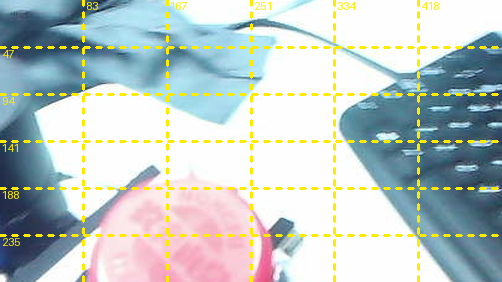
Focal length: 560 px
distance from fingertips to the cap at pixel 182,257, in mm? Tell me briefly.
My estimate: 3mm.
